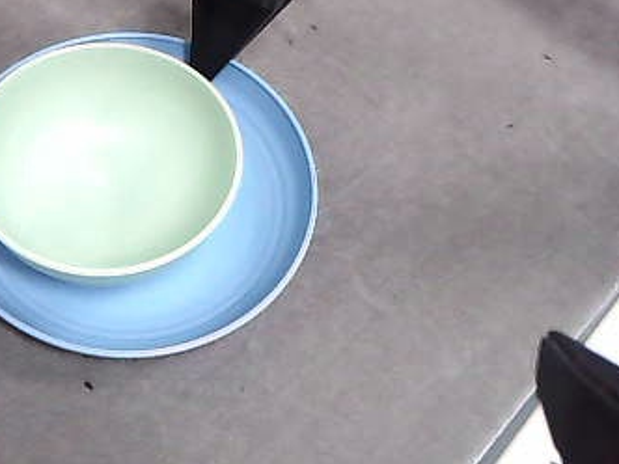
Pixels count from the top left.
Prompt: Judging from the image, how far is the surface at 191,94 from the surface at 25,68, in m?
Response: 0.091

Prompt: Where along the depth axis is the surface at 79,187, counting from the camera, in m?
Response: 0.457

Prompt: Depth check: which is nearer the camera, the surface at 565,27 or the surface at 191,94?
Response: surface at 191,94

